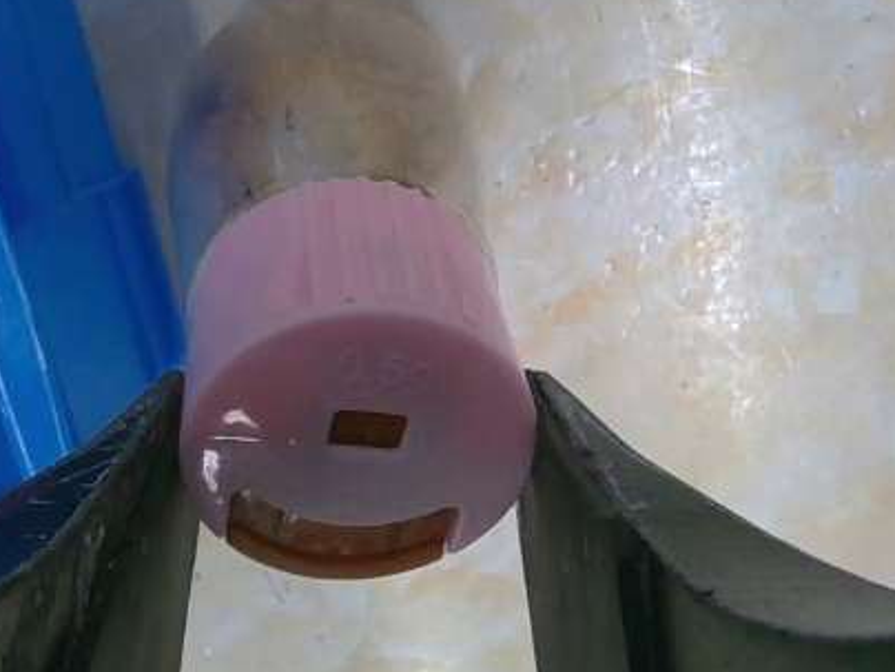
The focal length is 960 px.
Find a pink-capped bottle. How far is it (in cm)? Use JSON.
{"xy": [355, 391], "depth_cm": 11.7}
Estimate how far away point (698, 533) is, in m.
0.087
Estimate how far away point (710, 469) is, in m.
0.248
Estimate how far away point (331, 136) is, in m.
0.160
